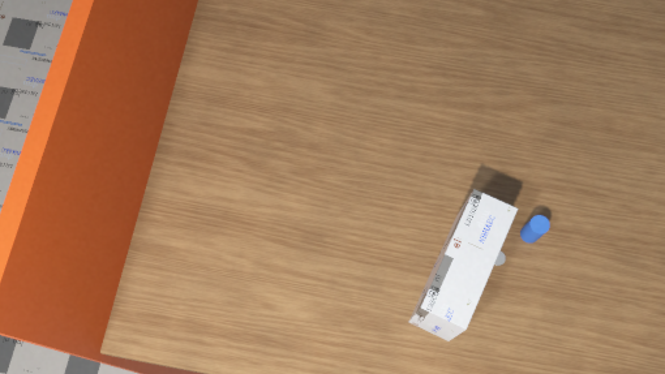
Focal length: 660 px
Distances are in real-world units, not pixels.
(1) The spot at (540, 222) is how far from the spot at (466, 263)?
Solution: 5.9in
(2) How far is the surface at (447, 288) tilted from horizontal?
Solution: 0 degrees
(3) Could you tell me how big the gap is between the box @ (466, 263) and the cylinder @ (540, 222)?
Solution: 1.4in
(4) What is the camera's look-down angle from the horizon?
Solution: 70 degrees
